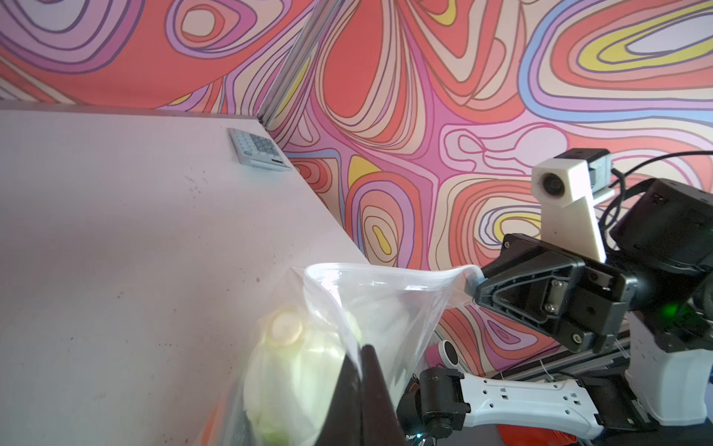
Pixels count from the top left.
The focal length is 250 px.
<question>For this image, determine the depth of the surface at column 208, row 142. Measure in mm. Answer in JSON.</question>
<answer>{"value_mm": 568}</answer>
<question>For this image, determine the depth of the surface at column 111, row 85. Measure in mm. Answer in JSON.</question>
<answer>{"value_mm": 455}</answer>
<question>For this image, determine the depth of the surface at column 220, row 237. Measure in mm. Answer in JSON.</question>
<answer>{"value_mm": 456}</answer>
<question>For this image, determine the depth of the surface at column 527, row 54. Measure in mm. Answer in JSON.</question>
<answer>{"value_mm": 504}</answer>
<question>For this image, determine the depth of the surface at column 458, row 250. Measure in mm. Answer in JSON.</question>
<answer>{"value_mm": 669}</answer>
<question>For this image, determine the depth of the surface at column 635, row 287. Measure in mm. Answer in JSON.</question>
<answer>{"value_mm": 185}</answer>
